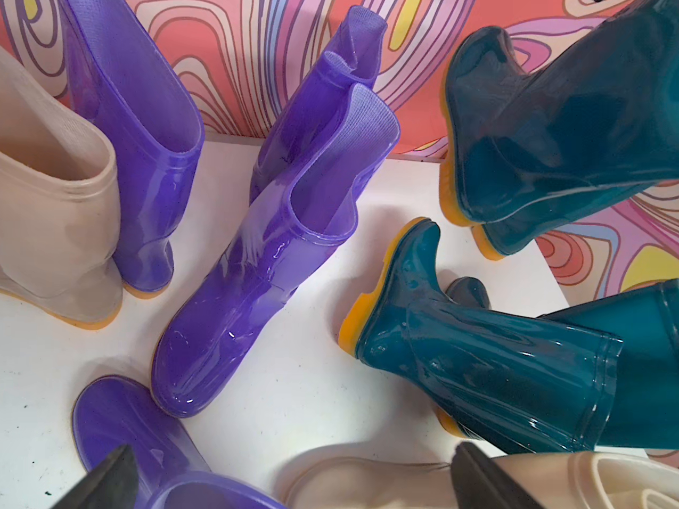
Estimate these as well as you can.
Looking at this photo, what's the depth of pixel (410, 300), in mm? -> 475
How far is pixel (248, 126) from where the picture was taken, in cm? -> 60.8
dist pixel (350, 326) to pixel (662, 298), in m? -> 0.313
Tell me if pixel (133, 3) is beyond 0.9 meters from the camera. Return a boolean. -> False
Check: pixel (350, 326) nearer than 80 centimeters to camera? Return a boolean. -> True
